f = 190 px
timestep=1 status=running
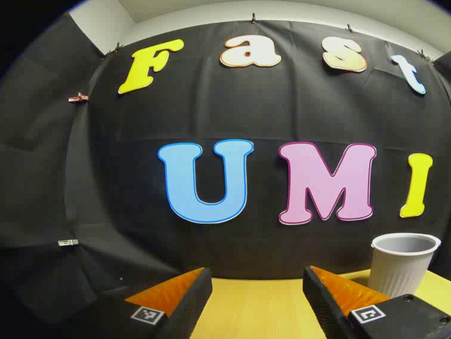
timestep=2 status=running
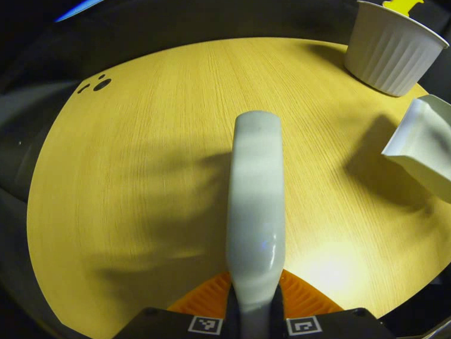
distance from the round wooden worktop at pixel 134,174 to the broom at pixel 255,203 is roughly 17 centimeters
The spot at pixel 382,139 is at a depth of 21 centimeters.
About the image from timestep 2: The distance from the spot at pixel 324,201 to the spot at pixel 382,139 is 16 centimeters.
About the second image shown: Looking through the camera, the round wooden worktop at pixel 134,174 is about 22 centimeters away.
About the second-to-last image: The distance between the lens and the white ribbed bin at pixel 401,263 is 26 centimeters.
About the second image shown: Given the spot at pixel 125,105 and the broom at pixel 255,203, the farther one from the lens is the spot at pixel 125,105.
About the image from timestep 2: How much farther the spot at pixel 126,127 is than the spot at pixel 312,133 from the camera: 4 centimeters.
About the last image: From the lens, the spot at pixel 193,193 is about 20 centimeters away.
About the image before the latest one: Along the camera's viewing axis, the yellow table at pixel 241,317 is 39 centimeters out.
